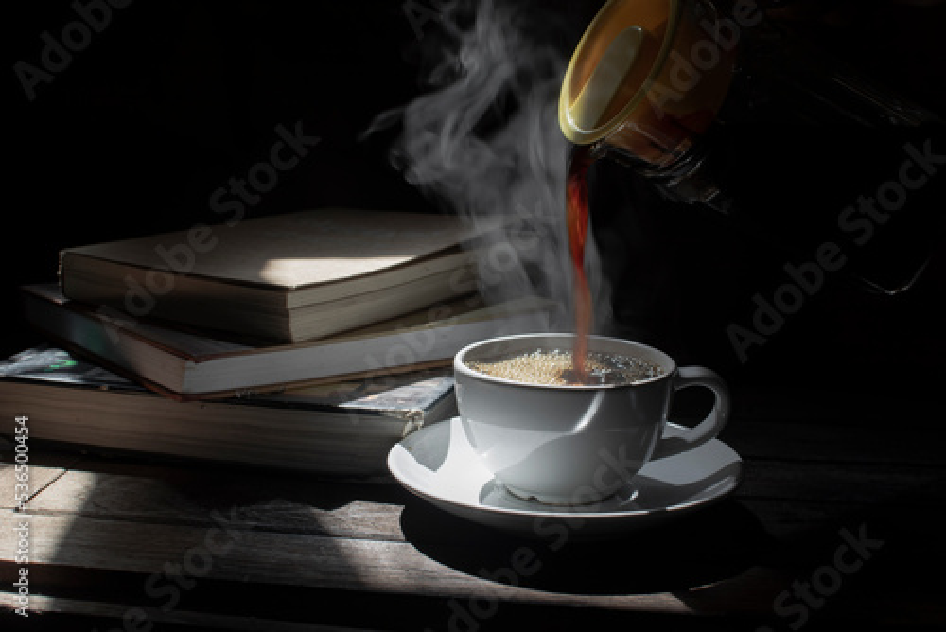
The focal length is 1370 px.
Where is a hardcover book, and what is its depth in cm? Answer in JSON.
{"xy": [269, 364], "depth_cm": 63.6}
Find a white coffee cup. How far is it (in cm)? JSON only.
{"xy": [576, 421], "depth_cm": 56.5}
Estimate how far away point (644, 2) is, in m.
0.600
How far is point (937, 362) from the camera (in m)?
0.764
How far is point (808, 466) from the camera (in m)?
0.649
